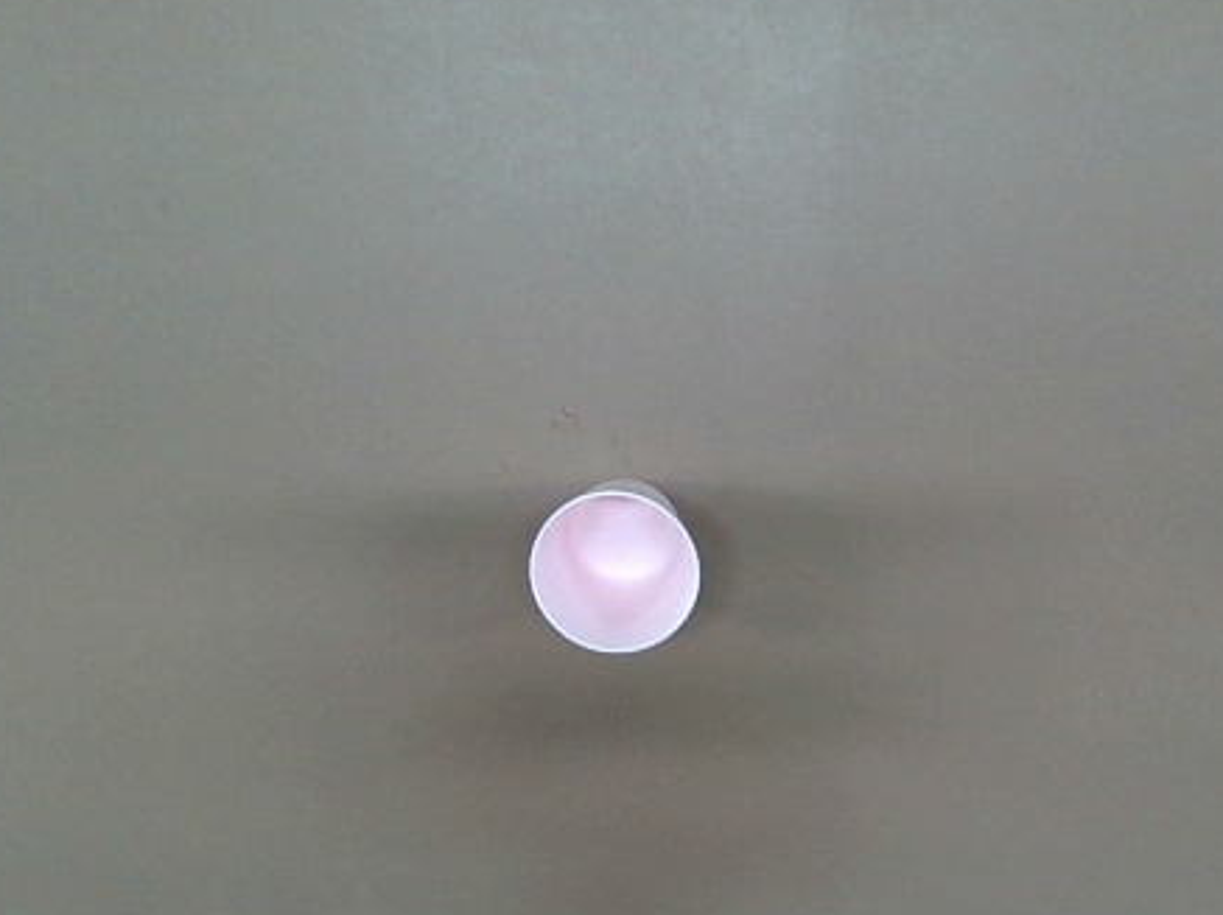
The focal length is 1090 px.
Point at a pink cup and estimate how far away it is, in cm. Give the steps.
Pixel: (614, 558)
Opposite edges: (572, 499), (655, 641)
Span in pixels = sqrt((655 - 572)^2 + (641 - 499)^2) = 164 px
Physical span: about 8.4 cm
Distance from the camera = focal length * physical span / span in pixels = 1090 * 8.4 / 164 = 55.8 cm
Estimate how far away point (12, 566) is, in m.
0.56
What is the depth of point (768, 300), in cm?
53.5
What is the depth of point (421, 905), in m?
0.63
